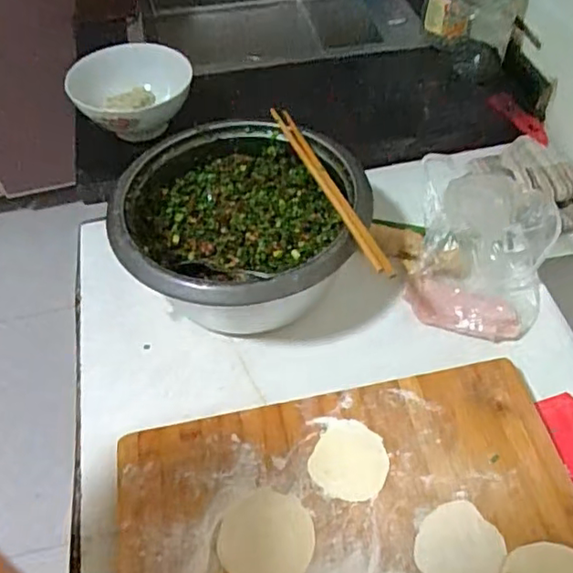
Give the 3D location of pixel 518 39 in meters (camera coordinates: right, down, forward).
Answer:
(0.302, -0.321, 0.772)

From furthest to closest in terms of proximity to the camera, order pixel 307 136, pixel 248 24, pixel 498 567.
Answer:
pixel 248 24 → pixel 307 136 → pixel 498 567

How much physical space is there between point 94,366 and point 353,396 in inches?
10.90

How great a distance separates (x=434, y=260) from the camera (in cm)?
64.6

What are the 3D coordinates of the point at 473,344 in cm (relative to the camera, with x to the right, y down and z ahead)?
(19.0, 5.9, 60.9)

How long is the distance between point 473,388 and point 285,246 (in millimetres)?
224

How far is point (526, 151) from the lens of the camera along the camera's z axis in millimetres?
726

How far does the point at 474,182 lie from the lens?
59.7cm

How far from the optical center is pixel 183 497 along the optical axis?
0.506 metres

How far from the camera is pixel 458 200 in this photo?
2.030 feet

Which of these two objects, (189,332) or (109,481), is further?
(189,332)

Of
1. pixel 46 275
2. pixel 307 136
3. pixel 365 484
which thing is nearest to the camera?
pixel 365 484

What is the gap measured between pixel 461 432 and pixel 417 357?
0.356 ft

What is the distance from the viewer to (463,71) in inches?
33.98

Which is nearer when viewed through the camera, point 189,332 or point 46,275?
point 189,332

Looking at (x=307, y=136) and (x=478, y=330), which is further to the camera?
(x=307, y=136)

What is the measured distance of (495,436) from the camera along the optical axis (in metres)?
0.519

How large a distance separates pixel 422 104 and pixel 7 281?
127.9cm

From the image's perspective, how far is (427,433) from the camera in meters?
0.528

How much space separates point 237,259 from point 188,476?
225 millimetres

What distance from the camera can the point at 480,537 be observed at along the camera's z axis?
469mm

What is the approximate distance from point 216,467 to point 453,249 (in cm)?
33.6

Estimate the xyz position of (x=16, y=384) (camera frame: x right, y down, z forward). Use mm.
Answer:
(-730, 265, 1640)
